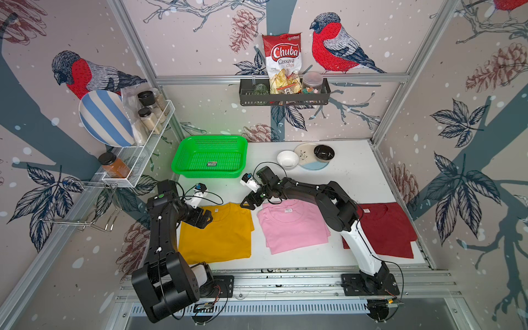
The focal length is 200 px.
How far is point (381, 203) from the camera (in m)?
0.96
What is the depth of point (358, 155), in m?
1.19
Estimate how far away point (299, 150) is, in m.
1.18
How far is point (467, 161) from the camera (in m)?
0.70
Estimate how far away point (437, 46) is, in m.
0.82
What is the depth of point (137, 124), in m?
0.73
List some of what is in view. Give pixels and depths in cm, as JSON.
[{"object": "Chuba cassava chips bag", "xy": [283, 51], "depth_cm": 80.2}, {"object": "clear lidded candy jar", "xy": [312, 81], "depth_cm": 83.2}, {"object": "chrome wire hanger rack", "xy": [82, 205], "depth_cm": 56.6}, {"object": "blue striped plate", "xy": [103, 113], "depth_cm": 68.0}, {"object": "green glass jar", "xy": [259, 88], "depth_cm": 91.6}, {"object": "clear plastic bag", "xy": [130, 94], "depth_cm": 71.8}]
